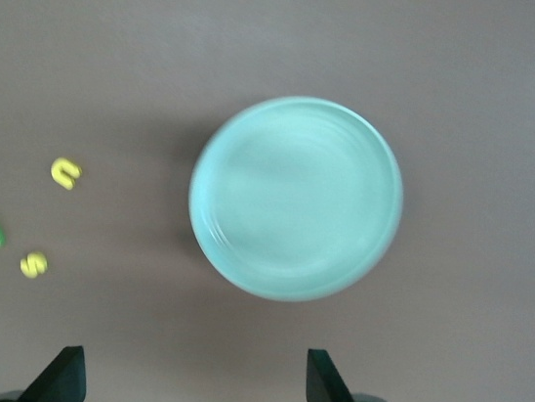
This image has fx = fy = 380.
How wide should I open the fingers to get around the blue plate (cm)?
19.9

